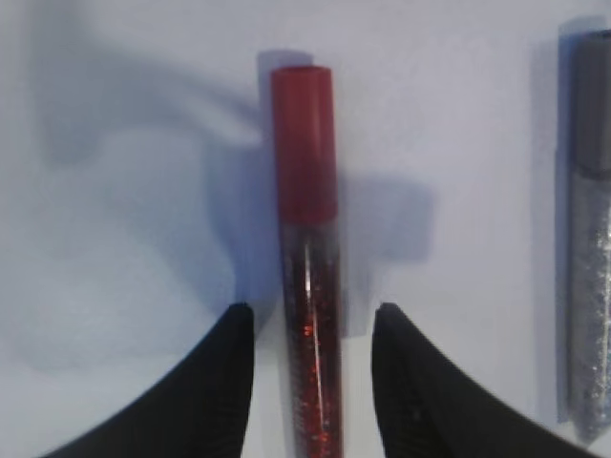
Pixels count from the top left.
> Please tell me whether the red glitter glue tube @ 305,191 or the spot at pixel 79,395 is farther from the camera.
the spot at pixel 79,395
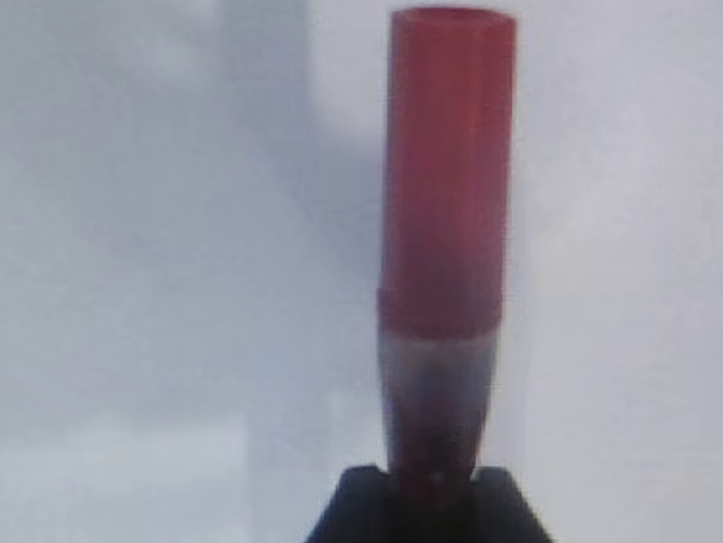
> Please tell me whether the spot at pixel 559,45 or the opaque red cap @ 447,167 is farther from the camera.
the spot at pixel 559,45
